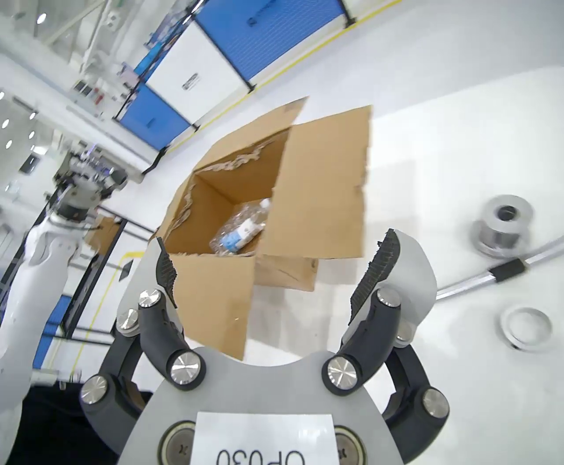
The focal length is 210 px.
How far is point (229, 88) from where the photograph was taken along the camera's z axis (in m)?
3.102

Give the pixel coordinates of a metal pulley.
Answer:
(502, 225)

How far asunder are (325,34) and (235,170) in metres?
2.868

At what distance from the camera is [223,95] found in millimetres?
3220

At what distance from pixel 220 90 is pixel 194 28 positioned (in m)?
0.811

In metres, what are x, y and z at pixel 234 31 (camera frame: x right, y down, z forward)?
(-0.376, -2.390, 2.402)

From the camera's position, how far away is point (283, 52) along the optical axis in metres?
2.516

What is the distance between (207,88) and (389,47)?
2.595 m

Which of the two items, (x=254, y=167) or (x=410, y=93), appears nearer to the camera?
(x=254, y=167)

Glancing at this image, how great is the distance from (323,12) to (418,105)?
188.2 cm

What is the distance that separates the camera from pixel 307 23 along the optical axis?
2.196 meters

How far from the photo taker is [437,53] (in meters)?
1.201

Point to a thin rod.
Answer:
(466, 282)

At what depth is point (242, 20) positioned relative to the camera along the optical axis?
2.287 metres

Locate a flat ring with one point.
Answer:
(527, 328)

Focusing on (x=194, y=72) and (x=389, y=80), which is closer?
(x=389, y=80)

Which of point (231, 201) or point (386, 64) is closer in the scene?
point (231, 201)

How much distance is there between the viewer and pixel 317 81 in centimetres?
196.8

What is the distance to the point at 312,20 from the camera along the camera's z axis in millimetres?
2158

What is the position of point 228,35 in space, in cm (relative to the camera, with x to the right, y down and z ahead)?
(-45.4, -237.6, 245.7)
